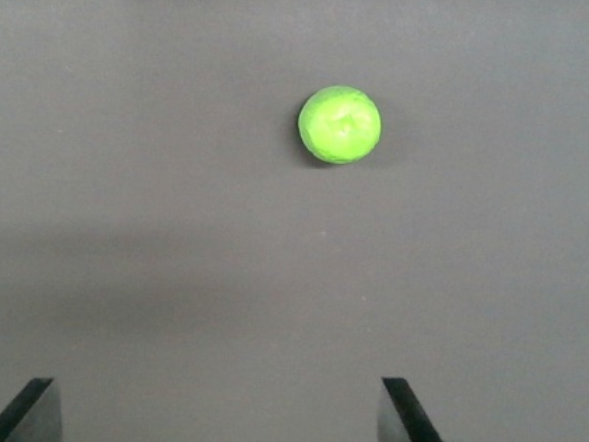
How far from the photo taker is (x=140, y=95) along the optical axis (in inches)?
20.55

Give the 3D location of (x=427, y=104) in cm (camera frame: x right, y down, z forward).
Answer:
(13.0, -11.6, 54.6)

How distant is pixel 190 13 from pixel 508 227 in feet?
1.274

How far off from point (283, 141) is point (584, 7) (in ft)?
1.031

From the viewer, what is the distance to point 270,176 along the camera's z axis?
551 mm

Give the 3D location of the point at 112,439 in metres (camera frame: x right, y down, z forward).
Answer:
(-0.209, 0.251, 0.609)

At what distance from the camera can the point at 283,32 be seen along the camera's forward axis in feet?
1.704

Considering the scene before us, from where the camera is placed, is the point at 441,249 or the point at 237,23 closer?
the point at 237,23

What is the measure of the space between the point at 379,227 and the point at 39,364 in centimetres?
40.0

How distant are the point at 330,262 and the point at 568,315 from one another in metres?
0.265

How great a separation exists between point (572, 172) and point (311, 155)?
26.7 centimetres

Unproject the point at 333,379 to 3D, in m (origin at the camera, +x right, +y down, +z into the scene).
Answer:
(0.042, 0.175, 0.610)

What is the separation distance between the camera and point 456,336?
609 mm

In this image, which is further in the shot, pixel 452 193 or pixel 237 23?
pixel 452 193

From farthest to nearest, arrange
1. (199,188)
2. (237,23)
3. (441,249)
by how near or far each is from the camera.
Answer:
(441,249), (199,188), (237,23)

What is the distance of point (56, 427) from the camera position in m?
0.147

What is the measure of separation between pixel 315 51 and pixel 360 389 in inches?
14.47

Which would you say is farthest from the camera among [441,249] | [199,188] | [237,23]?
[441,249]

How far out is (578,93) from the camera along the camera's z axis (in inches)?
21.87

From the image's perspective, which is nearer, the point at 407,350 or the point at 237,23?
the point at 237,23

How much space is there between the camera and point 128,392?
0.596 metres

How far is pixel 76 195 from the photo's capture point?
1.772 ft

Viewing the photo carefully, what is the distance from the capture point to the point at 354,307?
0.591 m
